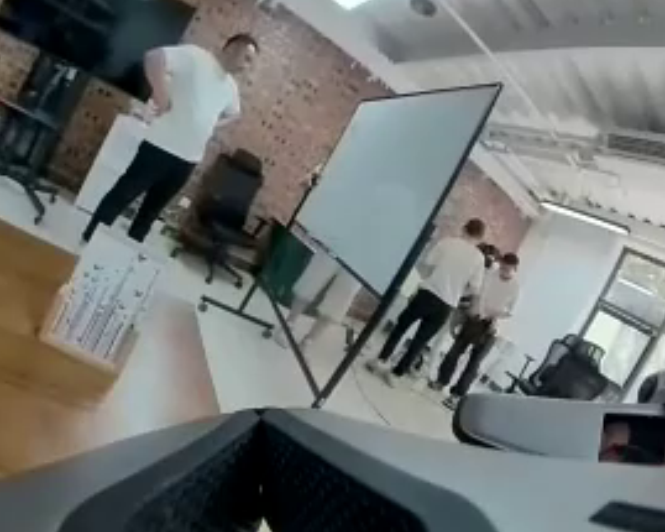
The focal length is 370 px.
camera-to-surface at x=60, y=13 distance: 1.53 m
foreground pick, the surface at x=503, y=152 vs the surface at x=50, y=421: the surface at x=50, y=421
the surface at x=213, y=345 depth from viewpoint: 2.01 m
lens-to-surface at x=87, y=55 distance: 1.70 m
nearer the camera, the surface at x=517, y=152 or the surface at x=65, y=142: the surface at x=65, y=142
direct distance the surface at x=65, y=142–the surface at x=87, y=55: 0.98 m
real distance the surface at x=503, y=152 to the surface at x=517, y=152: 0.21 m
measured distance the surface at x=213, y=345 to the surface at x=50, y=421: 1.84 m
